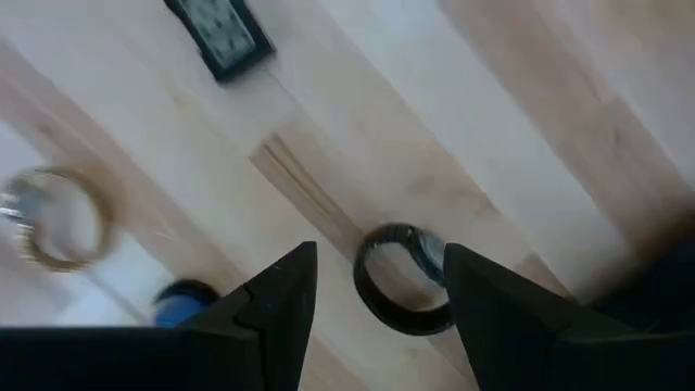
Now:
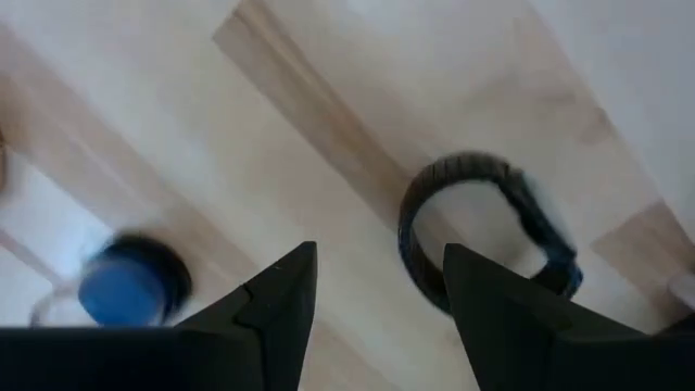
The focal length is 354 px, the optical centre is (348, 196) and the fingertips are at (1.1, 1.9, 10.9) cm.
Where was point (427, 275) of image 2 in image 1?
[378, 303]
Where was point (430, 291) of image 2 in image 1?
[383, 316]
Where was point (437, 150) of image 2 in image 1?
[384, 221]
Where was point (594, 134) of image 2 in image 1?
[482, 214]
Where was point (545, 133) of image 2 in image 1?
[451, 212]
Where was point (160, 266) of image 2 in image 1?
[206, 301]
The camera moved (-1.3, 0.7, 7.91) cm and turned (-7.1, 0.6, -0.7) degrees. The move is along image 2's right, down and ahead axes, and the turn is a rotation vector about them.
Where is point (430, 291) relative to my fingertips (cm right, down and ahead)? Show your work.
Match in image 1: (383, 316)
Lens distortion: small
Without the rotation = (383, 316) rotated by (7.1, -0.6, 0.7) degrees = (377, 269)
Shift in x = 377 − 430 = -53 px
Pixels from centre = 377 − 348 = 29 px
Depth = (focal length × move right − pixels from centre × move ahead) / shift = (354 × (-1.3) − 29 × 7.91) / (-53) = (-460.2 − 229.39) / (-53) = -689.59 / (-53) = 13.0 cm
Right of the camera = (x − centre x) × depth / focal length = (430 − 348) × 13.0 / 354 = 3.0 cm
Down from the camera = (y − centre y) × depth / focal length = (291 − 196) × 13.0 / 354 = 3.5 cm
Offset = (right, down, depth) − fingertips = (3.0, 3.5, 13.0) − (1.1, 1.9, 10.9) = (1.9, 1.6, 2.1) cm
Would the fingertips close on that exact spot? no
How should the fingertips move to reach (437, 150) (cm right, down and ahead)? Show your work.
Match in image 1: (384, 221)
Lens distortion: small
Without the rotation = (384, 221) rotated by (7.1, -0.6, 0.7) degrees = (380, 177)
Shift in x = 380 − 437 = -57 px
Pixels from centre = 380 − 348 = 32 px
Depth = (focal length × move right − pixels from centre × move ahead) / shift = (354 × (-1.3) − 32 × 7.91) / (-57) = (-460.2 − 253.12) / (-57) = -713.32 / (-57) = 12.5 cm
Right of the camera = (x − centre x) × depth / focal length = (437 − 348) × 12.5 / 354 = 3.1 cm
Down from the camera = (y − centre y) × depth / focal length = (150 − 196) × 12.5 / 354 = -1.6 cm
Offset = (right, down, depth) − fingertips = (3.1, -1.6, 12.5) − (1.1, 1.9, 10.9) = (2.0, -3.5, 1.6) cm
Would the fingertips close on that exact spot? no
